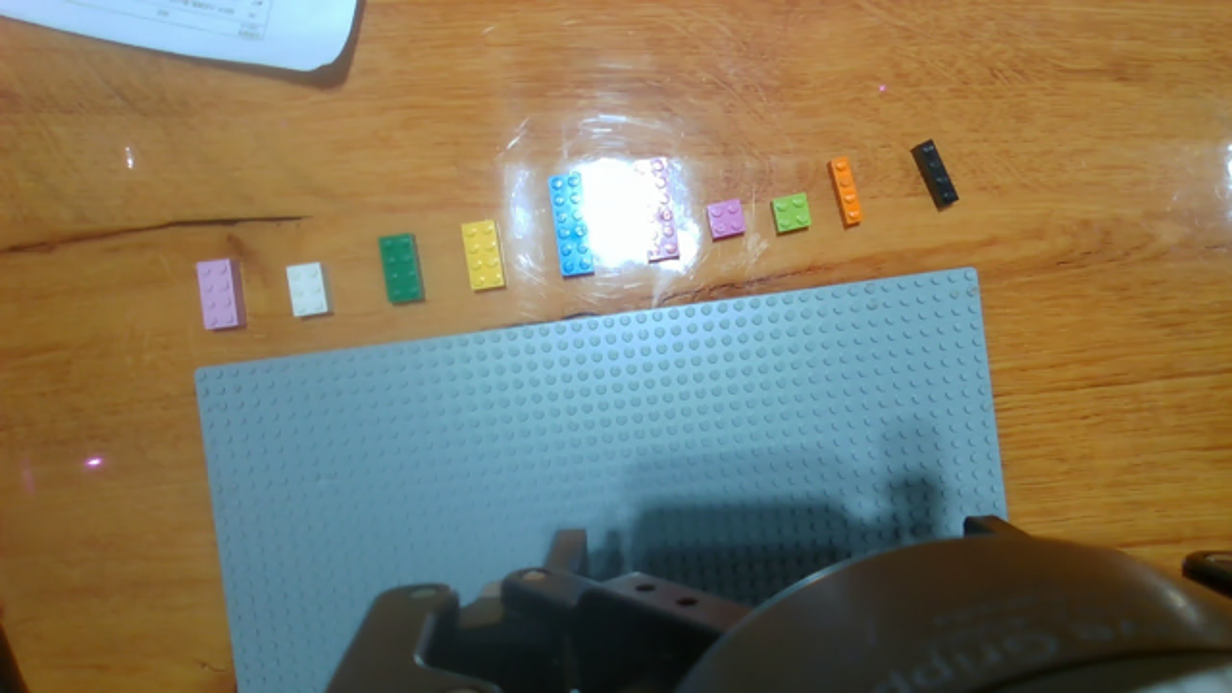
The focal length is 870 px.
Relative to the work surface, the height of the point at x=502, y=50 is 0.0 inches.
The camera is 16.8 inches above the work surface.
